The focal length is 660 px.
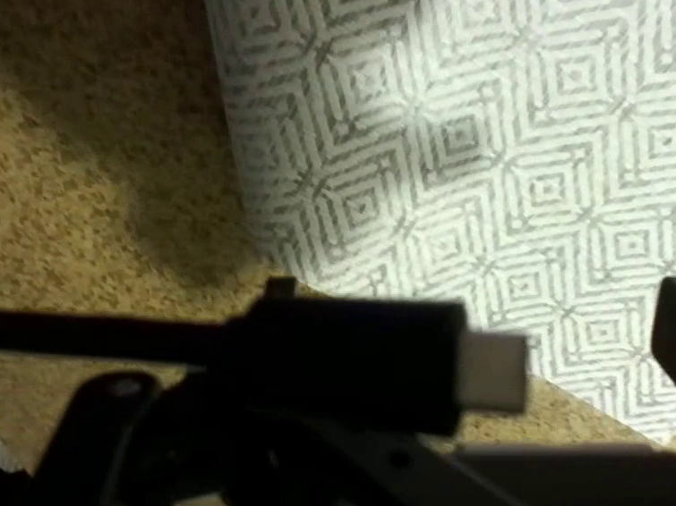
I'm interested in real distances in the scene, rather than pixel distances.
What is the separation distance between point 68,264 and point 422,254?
0.809 ft

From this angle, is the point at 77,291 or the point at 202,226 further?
the point at 77,291

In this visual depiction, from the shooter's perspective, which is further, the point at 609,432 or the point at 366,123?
the point at 609,432

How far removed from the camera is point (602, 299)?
430 mm

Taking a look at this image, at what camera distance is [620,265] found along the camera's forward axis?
41.5 cm

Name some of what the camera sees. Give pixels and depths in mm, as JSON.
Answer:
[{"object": "grey-white patterned mat", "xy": [585, 107], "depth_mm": 366}]

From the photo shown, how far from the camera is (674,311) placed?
149mm

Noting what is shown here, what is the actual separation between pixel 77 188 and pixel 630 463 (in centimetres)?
40.5

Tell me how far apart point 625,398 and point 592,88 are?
236mm

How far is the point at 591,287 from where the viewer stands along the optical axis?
0.427 meters

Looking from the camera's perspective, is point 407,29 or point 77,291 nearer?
point 407,29

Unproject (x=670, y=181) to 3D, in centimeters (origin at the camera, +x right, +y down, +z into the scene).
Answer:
(19.7, -4.3, 38.3)

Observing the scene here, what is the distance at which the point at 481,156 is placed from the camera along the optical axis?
388mm

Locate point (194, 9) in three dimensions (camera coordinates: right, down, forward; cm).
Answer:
(-7.9, -13.5, 36.2)

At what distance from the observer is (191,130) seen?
1.316 feet

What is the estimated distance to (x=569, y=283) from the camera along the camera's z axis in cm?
42.7

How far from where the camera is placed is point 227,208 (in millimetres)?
428

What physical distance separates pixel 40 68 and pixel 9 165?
0.244 feet
